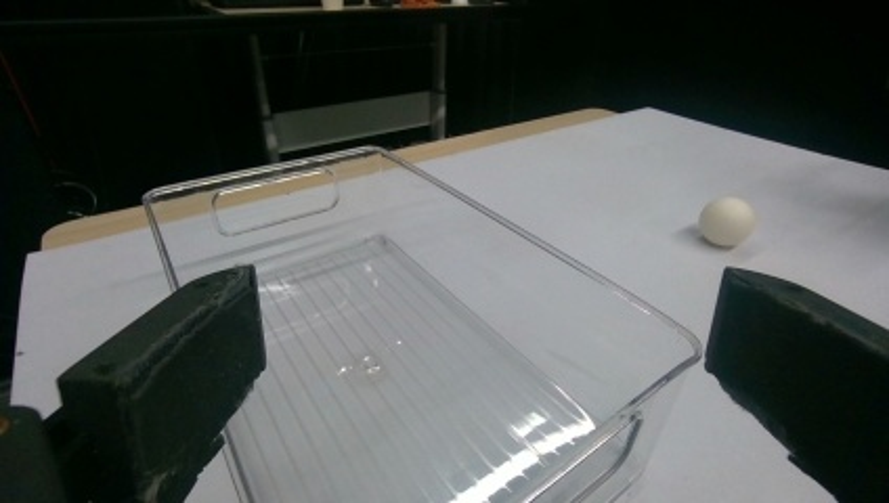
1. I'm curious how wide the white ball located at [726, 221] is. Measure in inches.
1.7 inches.
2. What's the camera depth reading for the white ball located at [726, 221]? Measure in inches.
14.2 inches.
